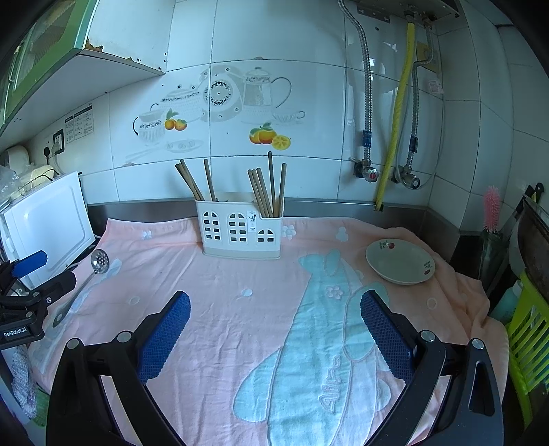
[INFO] farther from lens, the surface at (163, 215) or the shallow floral dish seen at (399, 260): the surface at (163, 215)
[INFO] the surface at (142, 192) distance from lens: 530 mm
[INFO] the surface at (436, 330)/the surface at (226, 393) closer to camera: the surface at (226, 393)
[INFO] depth to the surface at (355, 337): 299 mm
